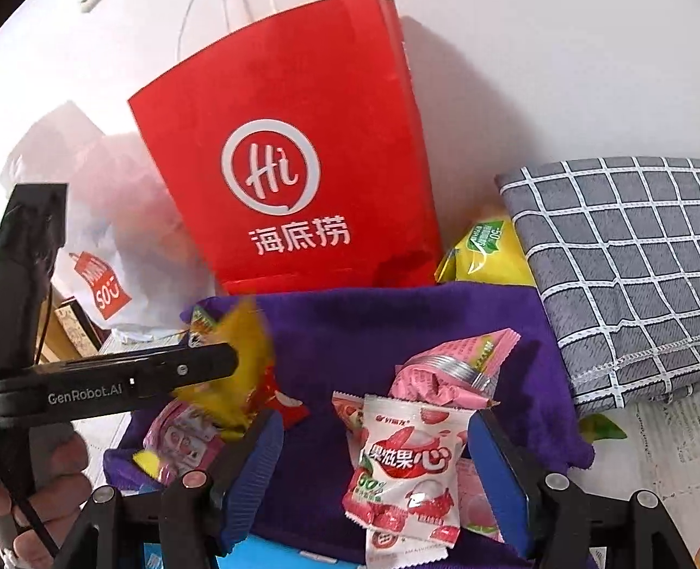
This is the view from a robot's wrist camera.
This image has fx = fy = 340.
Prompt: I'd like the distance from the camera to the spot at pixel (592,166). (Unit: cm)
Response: 24.8 cm

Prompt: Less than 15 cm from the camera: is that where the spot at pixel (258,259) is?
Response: no

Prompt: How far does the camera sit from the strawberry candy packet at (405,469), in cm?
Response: 14.5 cm

